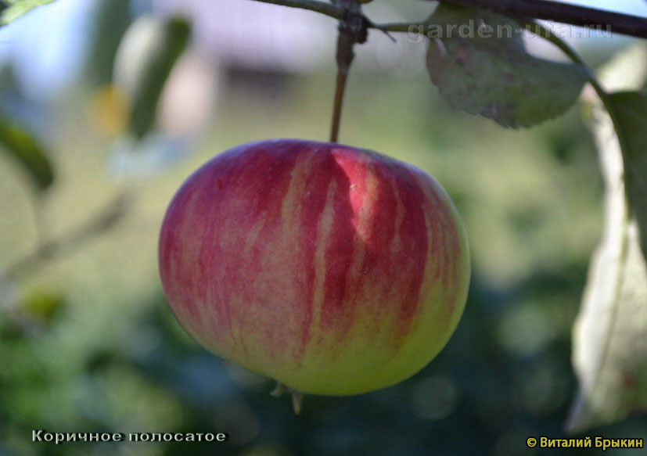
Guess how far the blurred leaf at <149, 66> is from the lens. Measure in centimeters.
37.4 centimeters

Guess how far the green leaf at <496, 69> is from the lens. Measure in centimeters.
23.8 centimeters

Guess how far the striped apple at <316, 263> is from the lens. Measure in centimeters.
22.7 centimeters

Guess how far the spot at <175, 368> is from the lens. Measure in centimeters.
52.3 centimeters

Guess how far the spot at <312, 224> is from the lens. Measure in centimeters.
22.7 centimeters

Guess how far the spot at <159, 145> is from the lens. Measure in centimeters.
46.0 centimeters

